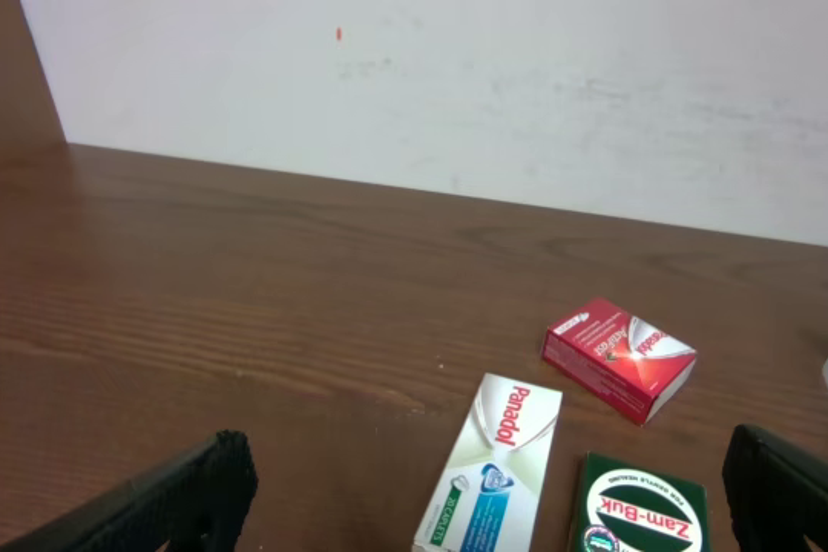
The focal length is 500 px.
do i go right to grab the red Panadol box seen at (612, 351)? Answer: yes
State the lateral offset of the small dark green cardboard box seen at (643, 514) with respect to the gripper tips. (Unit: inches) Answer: right by 3.3 inches
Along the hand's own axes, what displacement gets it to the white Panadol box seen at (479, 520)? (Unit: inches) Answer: right by 0.1 inches, down by 5.2 inches, forward by 3.4 inches
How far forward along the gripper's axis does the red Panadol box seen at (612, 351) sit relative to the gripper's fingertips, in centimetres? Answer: around 21.5 centimetres
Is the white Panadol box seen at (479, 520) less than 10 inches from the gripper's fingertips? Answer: yes
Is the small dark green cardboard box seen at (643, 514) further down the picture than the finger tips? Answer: yes
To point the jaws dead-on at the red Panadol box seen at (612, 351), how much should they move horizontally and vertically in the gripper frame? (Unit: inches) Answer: right by 3.7 inches, down by 4.9 inches
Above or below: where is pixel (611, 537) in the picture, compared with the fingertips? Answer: below
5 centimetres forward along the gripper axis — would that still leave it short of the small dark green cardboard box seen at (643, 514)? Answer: yes
